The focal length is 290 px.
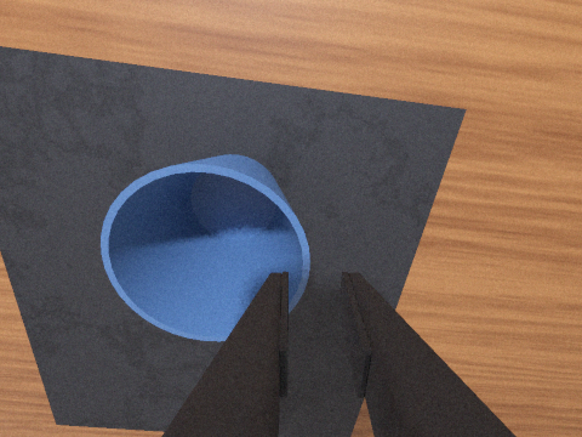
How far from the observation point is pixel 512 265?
0.22 metres

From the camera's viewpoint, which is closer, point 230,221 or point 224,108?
point 224,108

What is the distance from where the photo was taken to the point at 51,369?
24.9cm

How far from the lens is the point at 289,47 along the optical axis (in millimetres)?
157

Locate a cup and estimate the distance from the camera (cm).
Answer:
(203, 244), 18.2 cm

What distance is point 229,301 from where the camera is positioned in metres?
0.15

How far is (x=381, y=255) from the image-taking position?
210mm

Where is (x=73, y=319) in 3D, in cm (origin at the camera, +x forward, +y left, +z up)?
(22.7, 17.2, -8.0)

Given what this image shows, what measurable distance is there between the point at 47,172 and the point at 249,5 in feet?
0.51

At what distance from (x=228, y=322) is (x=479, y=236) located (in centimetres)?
17.9

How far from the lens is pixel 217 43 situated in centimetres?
15.5

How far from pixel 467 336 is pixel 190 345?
0.23 metres

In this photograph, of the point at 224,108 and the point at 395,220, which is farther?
the point at 395,220

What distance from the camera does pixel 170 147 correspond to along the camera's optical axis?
0.17m

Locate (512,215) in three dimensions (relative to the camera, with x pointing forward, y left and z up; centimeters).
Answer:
(20.2, -15.0, 0.2)

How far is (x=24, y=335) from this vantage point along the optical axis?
236mm

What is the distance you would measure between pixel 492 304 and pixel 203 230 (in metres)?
0.23
